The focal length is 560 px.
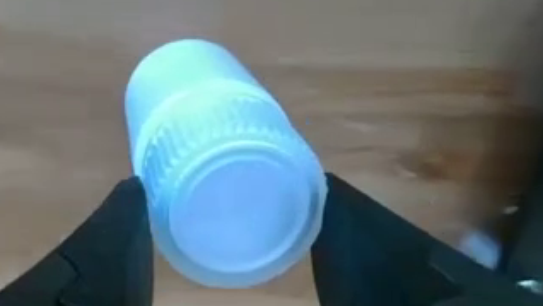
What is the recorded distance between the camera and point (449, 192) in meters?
0.208

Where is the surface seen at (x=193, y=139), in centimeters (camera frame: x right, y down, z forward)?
(-1.4, -0.2, 9.5)

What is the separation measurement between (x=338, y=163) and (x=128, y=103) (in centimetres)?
7.6

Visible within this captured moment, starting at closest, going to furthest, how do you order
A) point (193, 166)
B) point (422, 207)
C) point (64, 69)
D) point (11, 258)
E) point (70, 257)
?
point (70, 257), point (193, 166), point (64, 69), point (11, 258), point (422, 207)

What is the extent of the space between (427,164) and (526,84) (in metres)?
0.041

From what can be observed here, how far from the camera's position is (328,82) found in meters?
0.177

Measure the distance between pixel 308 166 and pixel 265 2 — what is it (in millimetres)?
77

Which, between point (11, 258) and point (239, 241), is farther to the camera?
point (11, 258)

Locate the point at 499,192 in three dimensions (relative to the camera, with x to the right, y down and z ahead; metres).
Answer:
(0.079, 0.013, 0.214)

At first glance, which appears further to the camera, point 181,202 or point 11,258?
point 11,258

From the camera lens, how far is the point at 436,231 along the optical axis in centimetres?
21.3

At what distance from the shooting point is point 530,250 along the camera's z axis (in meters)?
0.201

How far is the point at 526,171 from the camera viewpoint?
0.213m

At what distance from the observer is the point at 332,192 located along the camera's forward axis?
10.1 centimetres

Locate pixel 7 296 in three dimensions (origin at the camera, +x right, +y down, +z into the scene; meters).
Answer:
(-0.030, 0.016, 0.060)

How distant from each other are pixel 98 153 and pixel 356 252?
0.104 meters

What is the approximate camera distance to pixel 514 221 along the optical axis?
0.658ft

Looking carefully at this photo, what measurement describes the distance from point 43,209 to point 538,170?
157 mm

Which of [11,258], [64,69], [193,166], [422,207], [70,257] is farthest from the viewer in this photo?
[422,207]

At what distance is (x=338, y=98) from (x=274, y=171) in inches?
3.48

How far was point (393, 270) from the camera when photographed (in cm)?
7.4

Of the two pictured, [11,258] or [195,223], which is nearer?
[195,223]

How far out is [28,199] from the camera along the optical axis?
0.539 feet
